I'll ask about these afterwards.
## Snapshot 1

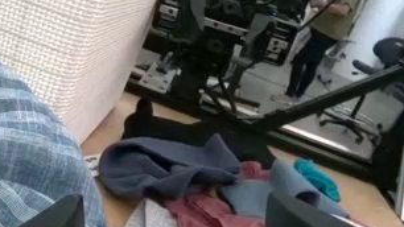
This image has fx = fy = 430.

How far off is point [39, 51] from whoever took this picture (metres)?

Around 0.310 m.

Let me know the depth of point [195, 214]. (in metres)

Around 0.427 m.

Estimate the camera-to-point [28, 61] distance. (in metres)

Around 0.313 m.

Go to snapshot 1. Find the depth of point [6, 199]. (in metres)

Around 0.193 m.

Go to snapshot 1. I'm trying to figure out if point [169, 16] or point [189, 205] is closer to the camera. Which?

Point [189, 205].

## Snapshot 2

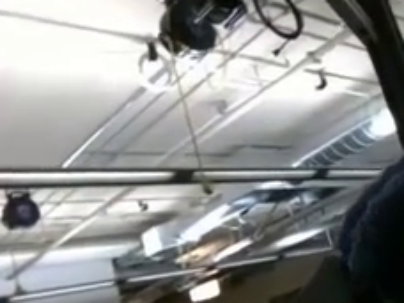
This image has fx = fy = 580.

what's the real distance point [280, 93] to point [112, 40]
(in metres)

Around 1.379 m.

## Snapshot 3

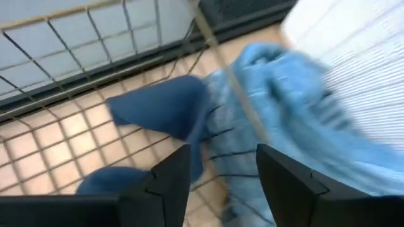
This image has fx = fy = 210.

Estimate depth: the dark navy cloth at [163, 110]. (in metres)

Around 0.227 m.

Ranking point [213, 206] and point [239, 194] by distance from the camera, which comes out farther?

Point [213, 206].

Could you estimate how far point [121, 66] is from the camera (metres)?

Around 0.271 m.

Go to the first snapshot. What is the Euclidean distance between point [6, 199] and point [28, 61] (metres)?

Around 0.151 m.

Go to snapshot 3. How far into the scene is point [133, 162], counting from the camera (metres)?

Around 0.258 m.

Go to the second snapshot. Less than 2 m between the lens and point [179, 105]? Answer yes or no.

No.

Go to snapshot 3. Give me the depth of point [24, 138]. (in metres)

Around 0.238 m.

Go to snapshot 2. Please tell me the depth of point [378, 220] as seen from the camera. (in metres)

Around 0.094 m.

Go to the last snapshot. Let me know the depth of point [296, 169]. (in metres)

Around 0.074 m.

